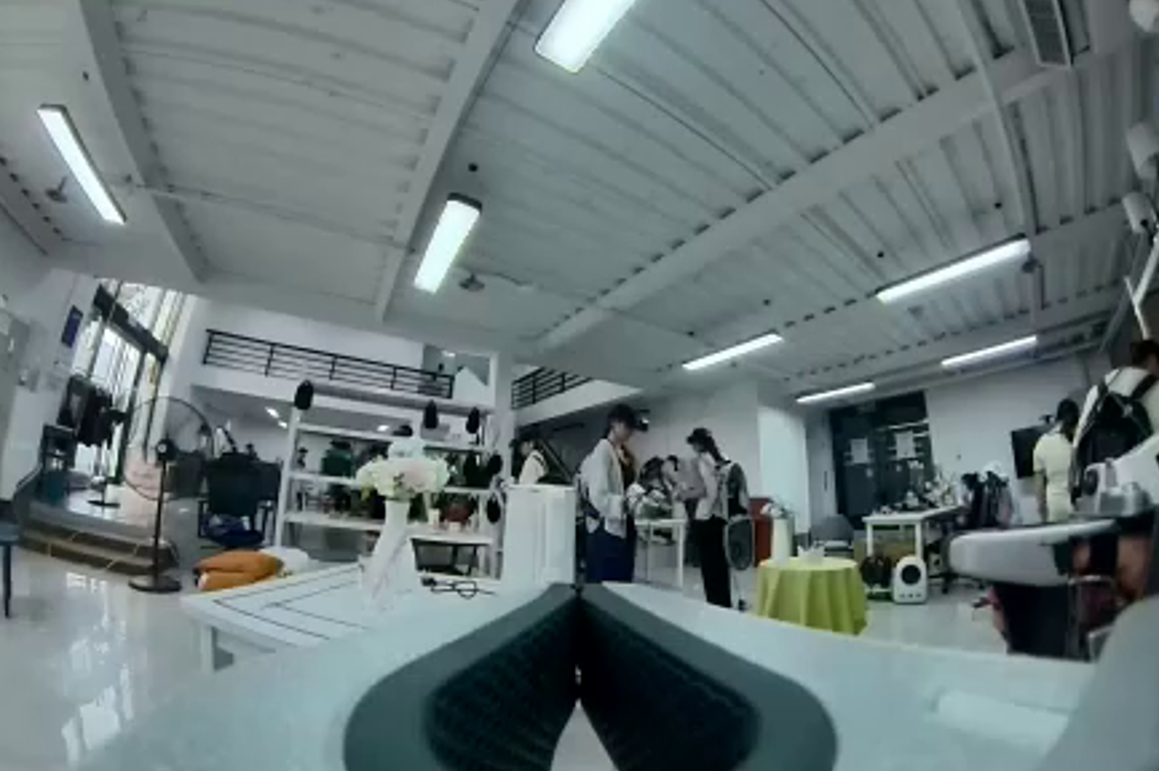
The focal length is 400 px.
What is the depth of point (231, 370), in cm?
435.2
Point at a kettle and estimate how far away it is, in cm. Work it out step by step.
Location: (536, 534)
Opposite edges: (504, 534), (574, 534)
Apparent span = 574 − 504 = 70 px
True span ≈ 13.4 cm
Depth = focal length × true span / apparent span = 400 × 13.4 / 70 = 76.6 cm
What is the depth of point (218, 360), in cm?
433.7
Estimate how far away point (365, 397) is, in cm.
352.6
